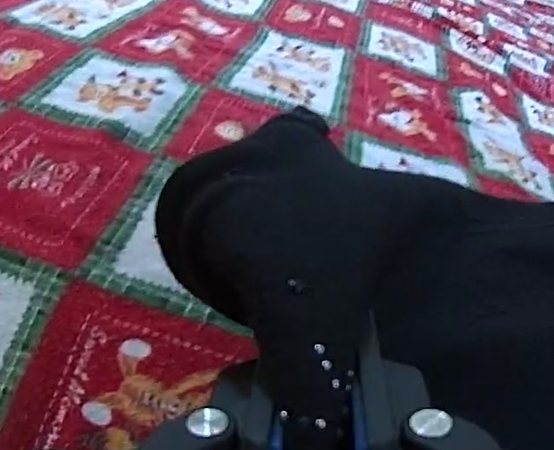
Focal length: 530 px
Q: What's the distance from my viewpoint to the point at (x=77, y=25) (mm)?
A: approx. 357mm
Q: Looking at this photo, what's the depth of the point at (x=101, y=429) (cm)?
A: approx. 15.8cm
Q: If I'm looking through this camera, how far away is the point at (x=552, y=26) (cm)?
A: approx. 95.4cm
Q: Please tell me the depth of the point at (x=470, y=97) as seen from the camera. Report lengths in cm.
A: approx. 45.6cm
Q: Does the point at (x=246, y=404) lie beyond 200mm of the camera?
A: nope
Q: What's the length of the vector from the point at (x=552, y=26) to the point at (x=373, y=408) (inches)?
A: approx. 44.7in
